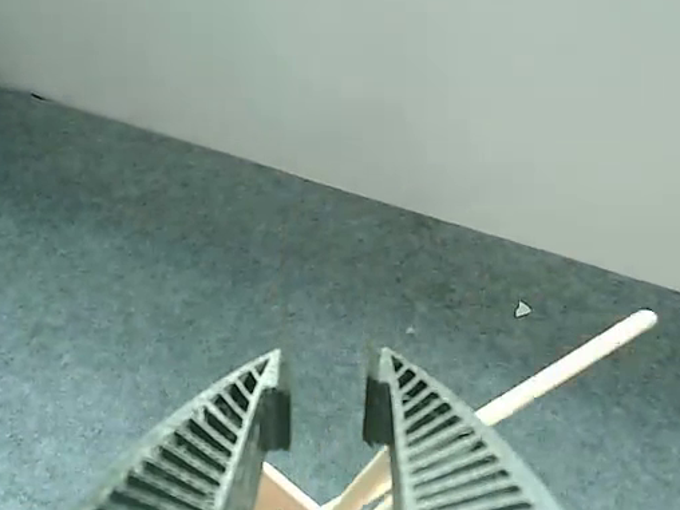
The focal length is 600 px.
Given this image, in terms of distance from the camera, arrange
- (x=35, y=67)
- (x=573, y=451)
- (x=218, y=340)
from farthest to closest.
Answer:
(x=35, y=67) > (x=218, y=340) > (x=573, y=451)

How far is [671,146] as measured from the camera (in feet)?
1.095

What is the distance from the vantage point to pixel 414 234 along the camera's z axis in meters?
0.448

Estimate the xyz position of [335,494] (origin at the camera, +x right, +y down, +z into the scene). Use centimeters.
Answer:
(-0.3, 13.0, 33.1)

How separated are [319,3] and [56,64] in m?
0.314

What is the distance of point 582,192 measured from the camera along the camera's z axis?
0.382m

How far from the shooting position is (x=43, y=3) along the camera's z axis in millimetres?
514

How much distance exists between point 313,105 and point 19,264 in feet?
0.857

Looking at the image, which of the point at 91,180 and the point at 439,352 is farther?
the point at 91,180

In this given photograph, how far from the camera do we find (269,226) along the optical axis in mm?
468

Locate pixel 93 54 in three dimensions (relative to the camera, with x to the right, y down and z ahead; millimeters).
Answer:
(-217, -176, 527)

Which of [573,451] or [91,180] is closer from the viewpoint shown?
[573,451]

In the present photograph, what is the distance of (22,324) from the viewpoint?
17.01 inches

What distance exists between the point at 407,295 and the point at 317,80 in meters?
0.163

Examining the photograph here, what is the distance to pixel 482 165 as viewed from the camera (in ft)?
1.329

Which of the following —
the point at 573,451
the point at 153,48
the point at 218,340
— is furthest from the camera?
the point at 153,48

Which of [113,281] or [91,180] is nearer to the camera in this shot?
[113,281]

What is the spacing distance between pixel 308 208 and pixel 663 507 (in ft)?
0.991

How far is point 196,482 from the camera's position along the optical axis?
9.1 centimetres

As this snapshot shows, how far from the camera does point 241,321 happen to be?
0.412m

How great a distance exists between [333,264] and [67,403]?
0.650ft

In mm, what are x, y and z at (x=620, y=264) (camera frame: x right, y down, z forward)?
(186, 6, 405)

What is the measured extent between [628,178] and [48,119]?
20.68 inches
